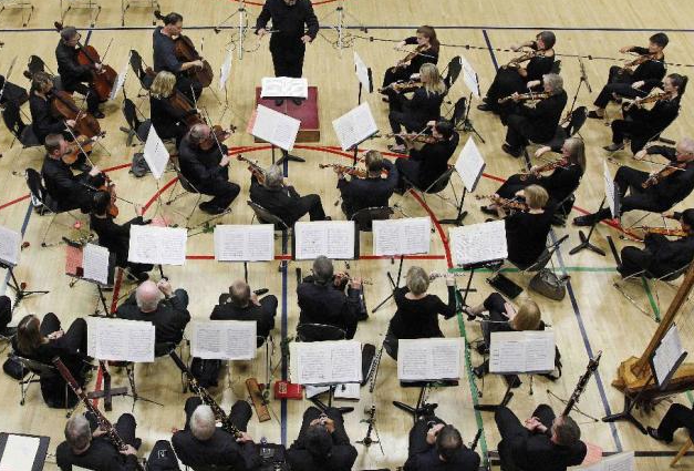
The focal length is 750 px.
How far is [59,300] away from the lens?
355 inches

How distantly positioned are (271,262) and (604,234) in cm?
448

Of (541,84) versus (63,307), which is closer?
(63,307)

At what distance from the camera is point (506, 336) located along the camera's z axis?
24.4 ft

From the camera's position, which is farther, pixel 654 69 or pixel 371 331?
pixel 654 69

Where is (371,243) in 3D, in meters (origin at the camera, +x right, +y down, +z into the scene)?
(0.31, 0.10, 9.89)

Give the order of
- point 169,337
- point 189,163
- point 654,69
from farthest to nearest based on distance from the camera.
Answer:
point 654,69 → point 189,163 → point 169,337

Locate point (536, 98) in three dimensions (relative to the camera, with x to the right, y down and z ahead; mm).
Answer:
(2645, -1935, 10631)

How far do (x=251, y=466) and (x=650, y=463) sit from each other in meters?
4.14

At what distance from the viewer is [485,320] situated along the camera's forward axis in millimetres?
8230

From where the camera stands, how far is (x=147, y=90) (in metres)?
11.8

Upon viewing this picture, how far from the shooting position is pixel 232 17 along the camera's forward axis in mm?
13837

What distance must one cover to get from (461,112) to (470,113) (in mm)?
1647

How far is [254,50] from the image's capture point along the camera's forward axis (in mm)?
13122

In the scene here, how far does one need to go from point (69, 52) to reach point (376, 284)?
18.7ft

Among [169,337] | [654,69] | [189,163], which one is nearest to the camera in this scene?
[169,337]

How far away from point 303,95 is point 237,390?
190 inches

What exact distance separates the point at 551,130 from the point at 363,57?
3897mm

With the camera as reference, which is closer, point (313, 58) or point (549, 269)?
point (549, 269)

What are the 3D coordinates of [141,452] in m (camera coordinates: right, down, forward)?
(-2.13, 2.24, 7.70)

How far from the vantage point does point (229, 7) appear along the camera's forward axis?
14.1 meters

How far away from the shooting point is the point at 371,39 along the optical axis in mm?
13472

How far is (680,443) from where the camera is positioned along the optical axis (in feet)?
26.9
